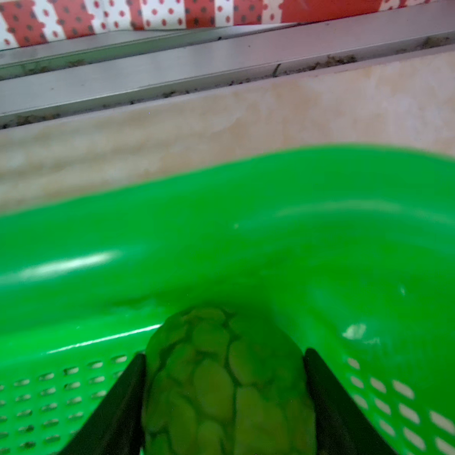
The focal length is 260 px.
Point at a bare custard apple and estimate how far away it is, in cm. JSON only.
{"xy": [228, 405], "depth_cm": 6.6}
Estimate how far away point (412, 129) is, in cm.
13.8
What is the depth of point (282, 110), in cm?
14.2
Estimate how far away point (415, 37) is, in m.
0.165
